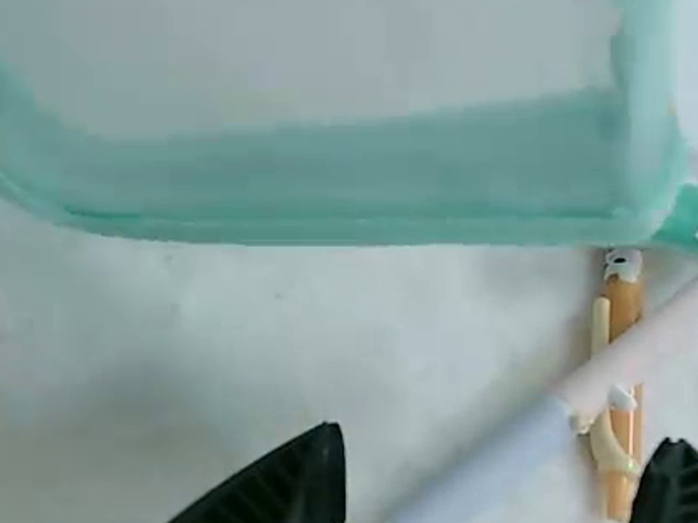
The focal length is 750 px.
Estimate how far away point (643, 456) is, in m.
0.203
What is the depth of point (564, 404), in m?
0.187
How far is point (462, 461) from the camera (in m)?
0.184
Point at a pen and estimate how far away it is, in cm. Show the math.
Location: (477, 483)
Edge pixels: (548, 393), (579, 432)
Size in the image = sqrt((579 - 548)^2 + (432 - 393)^2) = 50 px
Real size: about 1.2 cm
Depth = focal length * real size / size in the image = 750 * 1.2 / 50 = 18.0 cm
